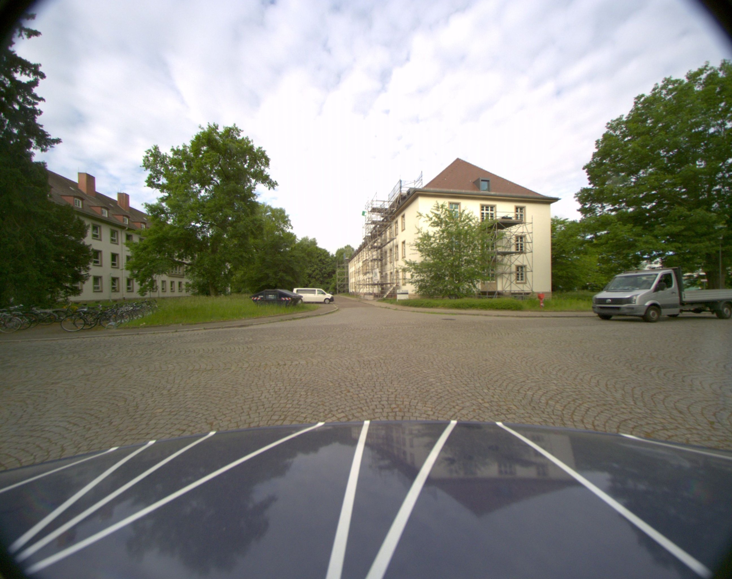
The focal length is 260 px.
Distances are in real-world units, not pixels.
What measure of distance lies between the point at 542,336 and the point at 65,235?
31.4 metres

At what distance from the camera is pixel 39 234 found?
16.3m

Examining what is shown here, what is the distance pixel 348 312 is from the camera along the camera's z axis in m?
19.5

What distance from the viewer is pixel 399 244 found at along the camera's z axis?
34.9 meters

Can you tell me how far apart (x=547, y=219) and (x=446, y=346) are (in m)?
31.6

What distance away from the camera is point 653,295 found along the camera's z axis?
1101 cm

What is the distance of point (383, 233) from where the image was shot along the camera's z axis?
134ft

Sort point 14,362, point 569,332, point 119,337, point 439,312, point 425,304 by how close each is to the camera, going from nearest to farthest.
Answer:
point 14,362 < point 569,332 < point 119,337 < point 439,312 < point 425,304

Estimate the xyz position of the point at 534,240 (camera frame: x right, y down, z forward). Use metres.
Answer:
(19.69, -6.16, 30.33)

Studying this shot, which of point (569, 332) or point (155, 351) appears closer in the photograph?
point (155, 351)

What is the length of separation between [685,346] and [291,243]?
56523 mm

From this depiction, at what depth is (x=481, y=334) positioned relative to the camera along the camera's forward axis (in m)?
9.48

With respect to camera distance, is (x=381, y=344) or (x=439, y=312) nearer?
(x=381, y=344)

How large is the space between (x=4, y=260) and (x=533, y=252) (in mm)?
39898

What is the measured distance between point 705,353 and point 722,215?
66.5 ft

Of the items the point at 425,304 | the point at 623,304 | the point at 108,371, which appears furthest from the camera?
the point at 425,304

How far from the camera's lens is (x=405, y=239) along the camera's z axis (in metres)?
32.6

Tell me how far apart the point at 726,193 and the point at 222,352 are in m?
33.6

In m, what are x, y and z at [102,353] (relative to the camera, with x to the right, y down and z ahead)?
(-7.63, 1.74, 7.39)

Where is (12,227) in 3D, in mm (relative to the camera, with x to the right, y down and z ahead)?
(-20614, -3779, 14904)

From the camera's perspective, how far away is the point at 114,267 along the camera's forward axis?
37.1 metres

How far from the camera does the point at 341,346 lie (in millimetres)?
7604
